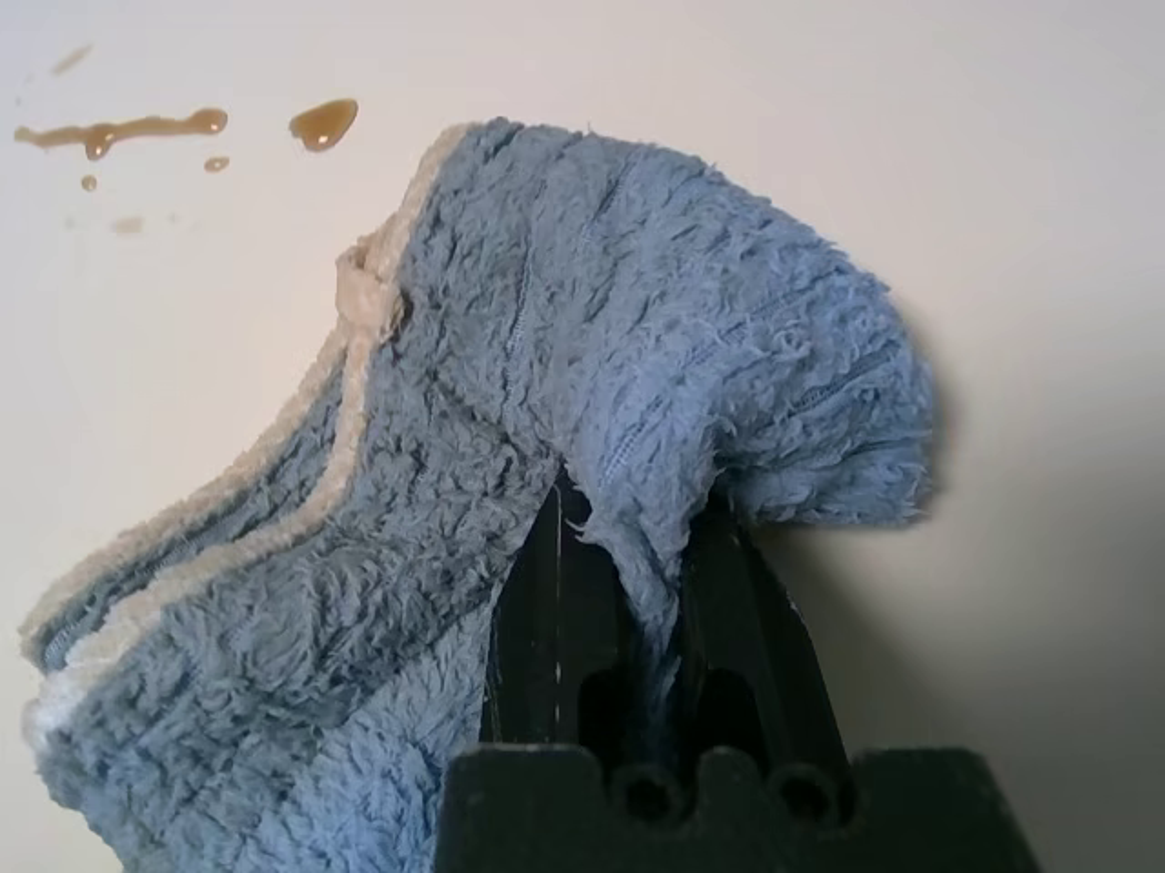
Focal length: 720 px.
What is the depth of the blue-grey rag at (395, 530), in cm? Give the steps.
Physical size ~ 14.2 cm
Opposite edges: (45, 784), (812, 230)
Apparent size = sqrt((812 - 45)**2 + (784 - 230)**2) = 946 px
Distance from the camera = focal length * physical size / apparent size = 720 * 14.2 / 946 = 10.8 cm
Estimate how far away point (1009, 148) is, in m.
0.121
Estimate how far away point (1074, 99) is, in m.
0.120
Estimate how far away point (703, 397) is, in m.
0.093
